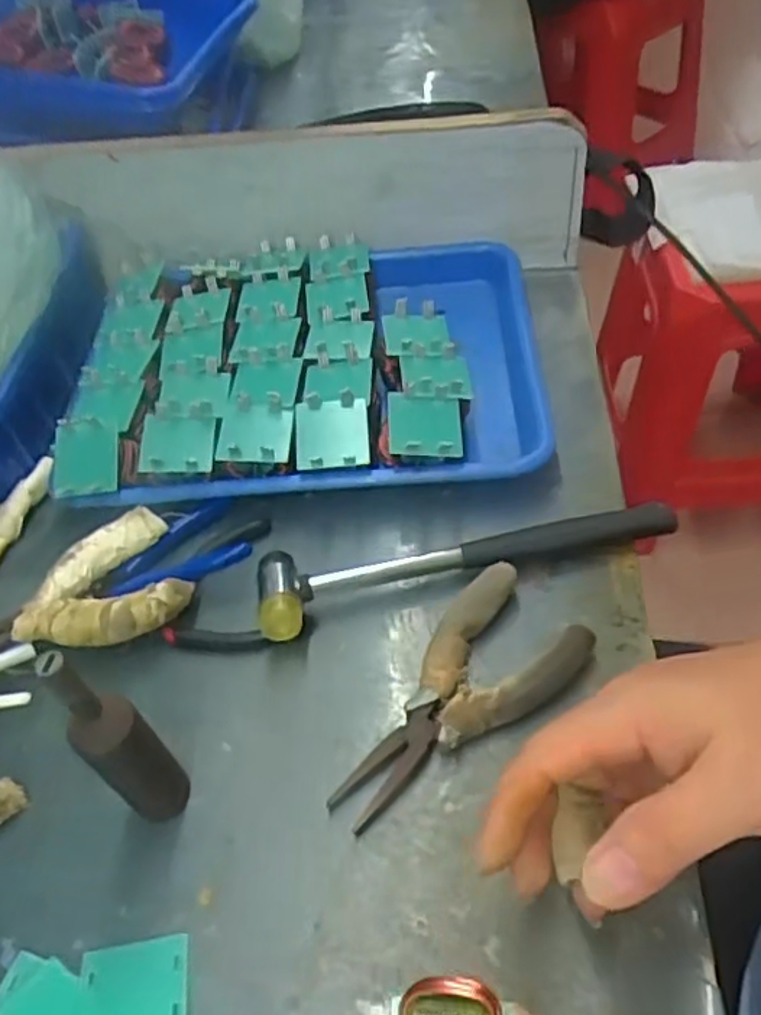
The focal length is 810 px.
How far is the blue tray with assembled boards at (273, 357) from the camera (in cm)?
58.4
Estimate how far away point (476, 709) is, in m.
0.409
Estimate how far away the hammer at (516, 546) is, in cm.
46.8
